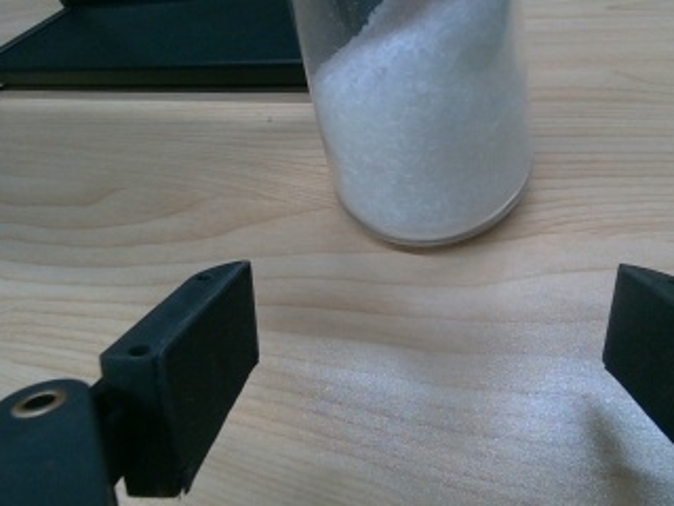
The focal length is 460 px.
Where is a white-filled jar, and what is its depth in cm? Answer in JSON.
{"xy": [420, 117], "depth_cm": 13.3}
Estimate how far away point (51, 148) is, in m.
0.258
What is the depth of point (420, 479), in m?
0.122
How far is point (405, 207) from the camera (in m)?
0.154
